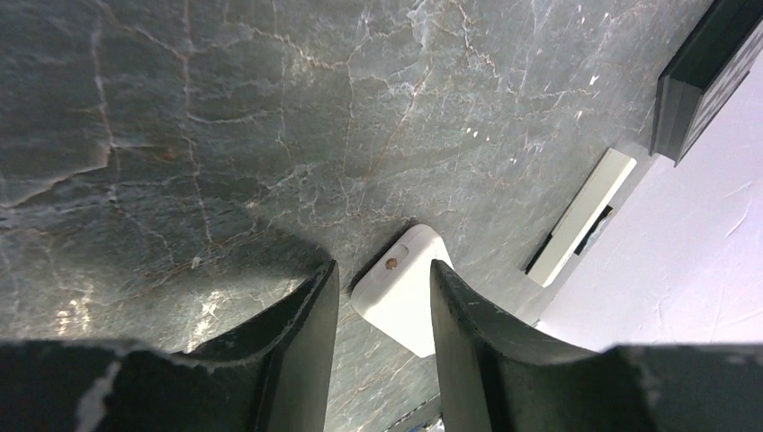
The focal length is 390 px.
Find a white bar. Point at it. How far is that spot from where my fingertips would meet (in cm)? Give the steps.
Where the fingertips would meet: pixel (382, 266), depth ~ 14.9 cm
White bar: pixel (615, 166), depth ~ 36.2 cm
Ahead = object depth - fingertip depth = 36.2 - 14.9 = 21.3 cm
Right of the fingertips ~ 21.6 cm
Down from the fingertips ~ -6.7 cm
Total distance = sqrt(ahead**2 + right**2 + down**2) = sqrt(21.3**2 + 21.6**2 + (-6.7)**2) = 31.1 cm
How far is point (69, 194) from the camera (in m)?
0.073
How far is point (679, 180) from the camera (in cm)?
71.4
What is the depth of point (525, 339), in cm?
7.4
